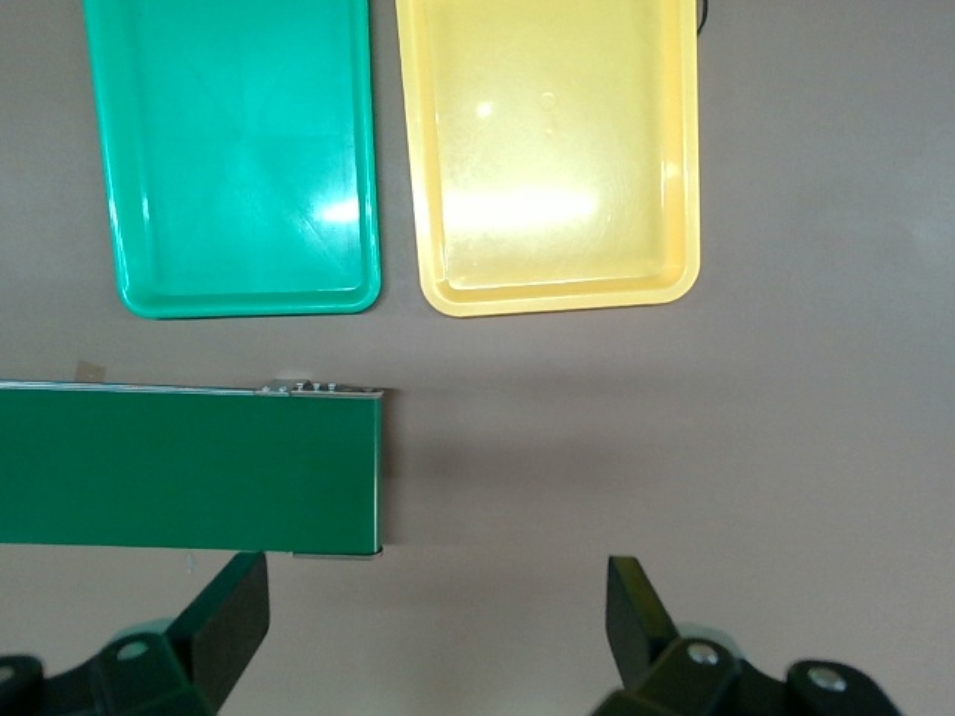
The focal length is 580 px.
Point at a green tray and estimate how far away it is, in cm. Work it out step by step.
Location: (233, 103)
Opposite edges: (103, 162), (371, 149)
Span in pixels = √((371 - 103)² + (162 - 149)²) = 268 px
Actual span ≈ 25.2 cm
Depth = focal length × actual span / span in pixels = 580 × 25.2 / 268 = 54.5 cm
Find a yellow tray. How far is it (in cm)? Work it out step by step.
Location: (552, 108)
Opposite edges: (410, 158), (697, 153)
Span in pixels = √((697 - 410)² + (158 - 153)²) = 287 px
Actual span ≈ 26.5 cm
Depth = focal length × actual span / span in pixels = 580 × 26.5 / 287 = 53.6 cm
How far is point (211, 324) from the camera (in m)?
0.576
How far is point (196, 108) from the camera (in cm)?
54.7
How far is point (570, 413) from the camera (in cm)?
58.9
